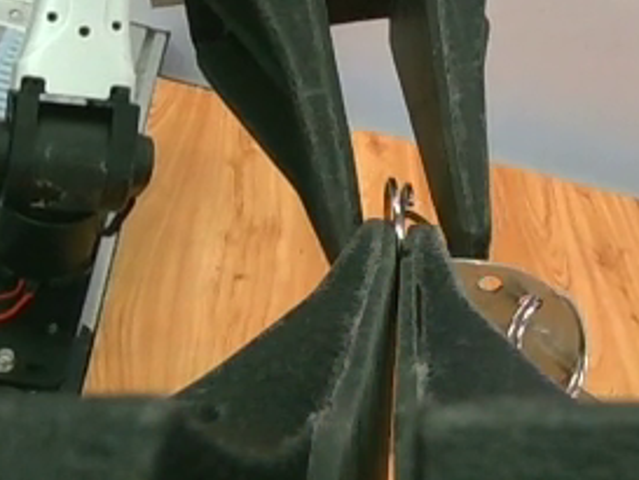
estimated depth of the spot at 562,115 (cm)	92.3
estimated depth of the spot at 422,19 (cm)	16.9
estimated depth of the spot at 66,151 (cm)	52.2
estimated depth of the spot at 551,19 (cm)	84.6
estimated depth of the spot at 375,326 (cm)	10.3
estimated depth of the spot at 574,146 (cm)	95.0
